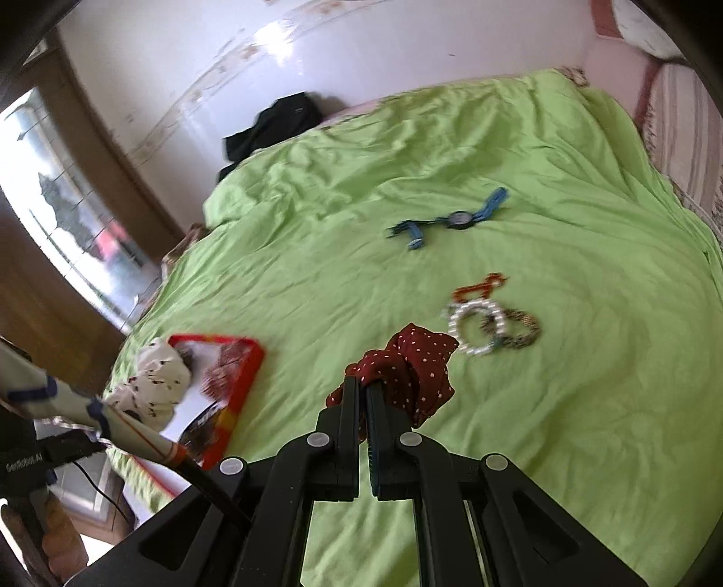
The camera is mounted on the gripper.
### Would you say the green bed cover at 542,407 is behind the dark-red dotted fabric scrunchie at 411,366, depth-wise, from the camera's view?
yes

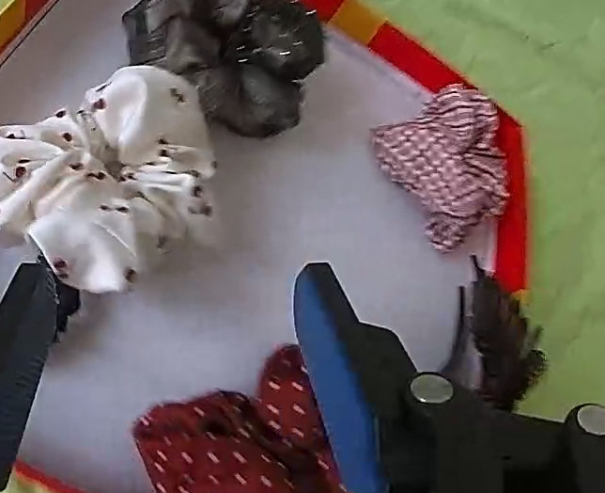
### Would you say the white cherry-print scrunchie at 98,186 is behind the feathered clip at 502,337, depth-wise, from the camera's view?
no

